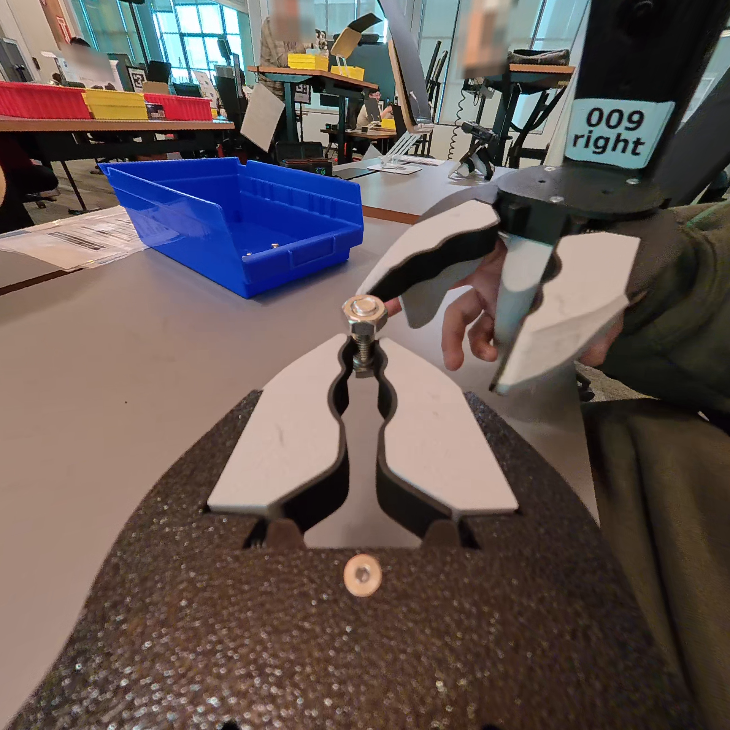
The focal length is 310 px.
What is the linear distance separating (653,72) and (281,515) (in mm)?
209

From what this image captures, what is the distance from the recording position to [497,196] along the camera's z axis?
166 mm

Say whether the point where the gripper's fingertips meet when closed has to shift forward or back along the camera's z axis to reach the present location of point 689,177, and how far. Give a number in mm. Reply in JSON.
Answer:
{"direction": "forward", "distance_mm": 641}

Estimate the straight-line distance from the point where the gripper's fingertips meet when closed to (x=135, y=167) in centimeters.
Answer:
51.0

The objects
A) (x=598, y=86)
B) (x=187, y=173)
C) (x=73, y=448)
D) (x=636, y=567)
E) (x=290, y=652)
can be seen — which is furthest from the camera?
(x=187, y=173)

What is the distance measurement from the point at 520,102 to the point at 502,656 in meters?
4.16

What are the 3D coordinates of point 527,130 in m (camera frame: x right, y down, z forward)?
(1.335, -1.918, 2.510)

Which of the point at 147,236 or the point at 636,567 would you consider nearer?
the point at 636,567

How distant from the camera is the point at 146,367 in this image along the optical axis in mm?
261

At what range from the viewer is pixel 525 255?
16.1 centimetres

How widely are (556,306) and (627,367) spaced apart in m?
0.19

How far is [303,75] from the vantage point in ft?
8.47

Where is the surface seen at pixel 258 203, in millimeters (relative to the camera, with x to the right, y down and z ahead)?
(-190, -287, 546)

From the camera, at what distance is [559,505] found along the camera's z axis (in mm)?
63

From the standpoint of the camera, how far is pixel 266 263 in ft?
1.11

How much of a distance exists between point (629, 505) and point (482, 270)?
16.8 cm

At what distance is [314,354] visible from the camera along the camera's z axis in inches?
4.39

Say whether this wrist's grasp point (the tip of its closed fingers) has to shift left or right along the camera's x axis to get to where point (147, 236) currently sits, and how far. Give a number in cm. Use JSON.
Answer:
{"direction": "left", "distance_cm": 31.3}

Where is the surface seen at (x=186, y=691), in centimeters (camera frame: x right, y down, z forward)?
(-2.2, 4.1, 3.8)

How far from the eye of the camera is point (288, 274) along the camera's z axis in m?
0.38

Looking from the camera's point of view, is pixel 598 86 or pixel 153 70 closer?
pixel 598 86

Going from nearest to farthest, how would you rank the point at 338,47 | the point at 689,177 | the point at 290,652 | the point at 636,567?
the point at 290,652
the point at 636,567
the point at 689,177
the point at 338,47

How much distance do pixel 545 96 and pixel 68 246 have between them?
10.558ft

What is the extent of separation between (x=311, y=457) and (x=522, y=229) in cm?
16.0

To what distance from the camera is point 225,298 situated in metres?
0.36

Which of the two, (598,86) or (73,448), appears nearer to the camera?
(598,86)

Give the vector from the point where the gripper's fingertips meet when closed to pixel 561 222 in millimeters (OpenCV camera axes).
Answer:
(94, -57, 3)
